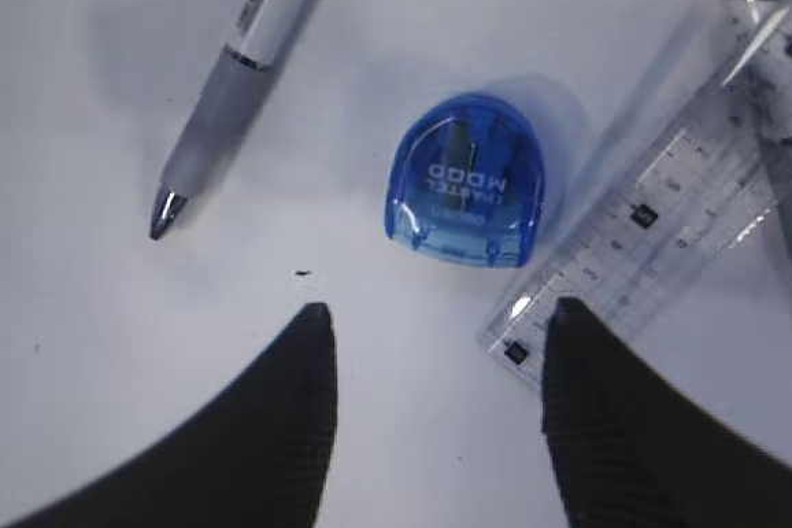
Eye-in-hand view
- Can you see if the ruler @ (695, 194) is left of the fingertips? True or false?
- False
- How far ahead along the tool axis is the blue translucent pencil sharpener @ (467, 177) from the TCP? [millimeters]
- Approx. 39 millimeters
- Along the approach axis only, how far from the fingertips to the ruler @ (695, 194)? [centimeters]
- Approx. 4.4 centimeters
